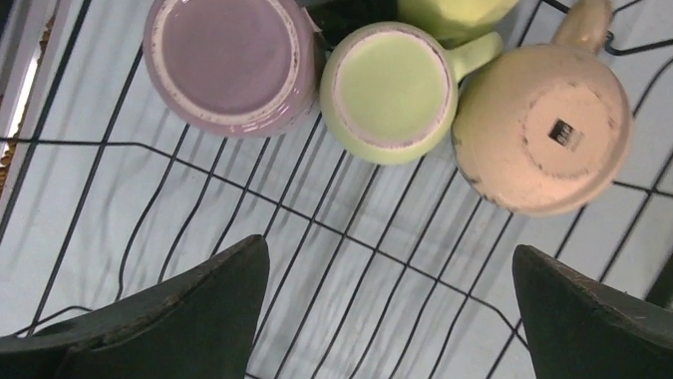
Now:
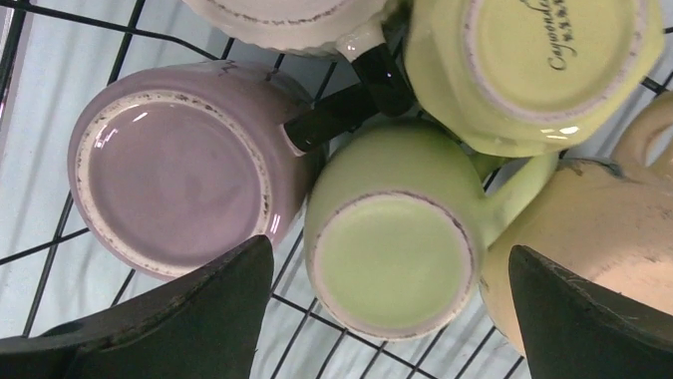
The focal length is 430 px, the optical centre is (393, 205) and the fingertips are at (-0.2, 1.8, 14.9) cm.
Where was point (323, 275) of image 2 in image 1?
[342, 99]
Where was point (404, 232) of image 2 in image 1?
[399, 60]
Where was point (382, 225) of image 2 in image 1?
[383, 56]
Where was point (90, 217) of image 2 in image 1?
[159, 75]
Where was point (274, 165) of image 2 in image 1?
[300, 31]
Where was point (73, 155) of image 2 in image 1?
[150, 24]
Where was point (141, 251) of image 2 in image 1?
[198, 103]
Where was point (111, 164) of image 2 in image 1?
[179, 32]
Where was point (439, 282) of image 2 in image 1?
[426, 100]
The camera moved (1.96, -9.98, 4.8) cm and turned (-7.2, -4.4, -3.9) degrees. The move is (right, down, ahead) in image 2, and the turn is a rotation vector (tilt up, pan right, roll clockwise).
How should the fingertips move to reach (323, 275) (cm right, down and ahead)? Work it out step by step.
Match in image 1: (342, 99)
Lens distortion: small
With the camera's turn undone = (342, 99) rotated by (7.2, 4.4, 3.9) degrees = (383, 38)
Parallax in y = 38 - 275 = -237 px
Pixels from centre = 38 - 205 = -167 px
Depth = (focal length * move down - pixels from centre * move ahead) / parallax = (430 * (-9.98) - (-167) * 4.8) / (-237) = (-4291.4 - (-801.6)) / (-237) = -3489.8 / (-237) = 14.7 cm
Right of the camera = (x - centre x) * depth / focal length = (323 - 393) * 14.7 / 430 = -2.4 cm
Down from the camera = (y - centre y) * depth / focal length = (275 - 205) * 14.7 / 430 = 2.4 cm
From the fingertips = (right, down, depth) - fingertips = (-2.4, 2.4, 14.7) - (-0.2, 1.8, 14.9) = (-2.2, 0.6, -0.2) cm
Between the fingers? maybe
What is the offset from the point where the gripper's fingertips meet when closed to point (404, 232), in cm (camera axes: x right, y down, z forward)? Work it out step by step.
Match in image 1: (399, 60)
Lens distortion: small
With the camera's turn undone = (399, 60) rotated by (7.2, 4.4, 3.9) degrees = (446, -2)
Parallax in y = -2 - 232 = -234 px
Pixels from centre = -2 - 205 = -207 px
Depth = (focal length * move down - pixels from centre * move ahead) / parallax = (430 * (-9.98) - (-207) * 4.8) / (-234) = (-4291.4 - (-993.6)) / (-234) = -3297.8 / (-234) = 14.1 cm
Right of the camera = (x - centre x) * depth / focal length = (404 - 393) * 14.1 / 430 = 0.4 cm
Down from the camera = (y - centre y) * depth / focal length = (232 - 205) * 14.1 / 430 = 0.9 cm
From the fingertips = (right, down, depth) - fingertips = (0.4, 0.9, 14.1) - (-0.2, 1.8, 14.9) = (0.6, -0.9, -0.8) cm
Between the fingers? maybe
